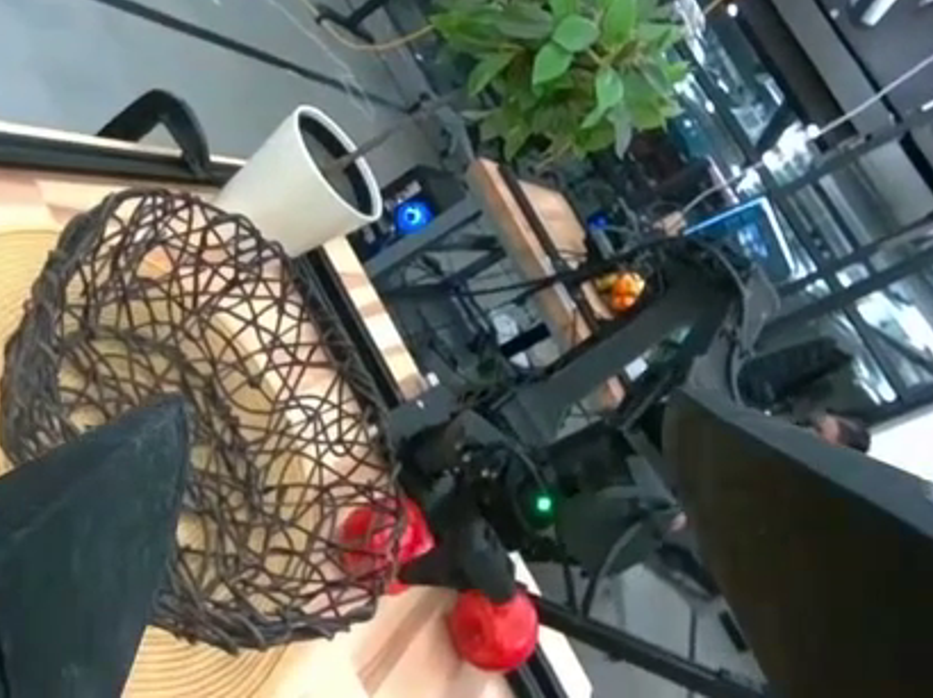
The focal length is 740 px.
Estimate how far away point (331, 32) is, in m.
4.852
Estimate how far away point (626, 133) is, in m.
0.605
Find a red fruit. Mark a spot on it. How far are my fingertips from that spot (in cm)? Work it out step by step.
Where the fingertips would meet: at (428, 425), depth ≈ 11.0 cm
Red fruit: at (492, 628), depth ≈ 69.0 cm
Forward = object depth − fingertip depth = 69.0 − 11.0 = 58.0 cm
Right of the fingertips ≈ 11.5 cm
Down from the fingertips ≈ 29.3 cm
Distance = √(forward² + right² + down²) = √(58.0² + 11.5² + 29.3²) = 66.0 cm
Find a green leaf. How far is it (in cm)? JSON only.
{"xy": [576, 30], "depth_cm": 54.4}
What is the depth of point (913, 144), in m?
4.104
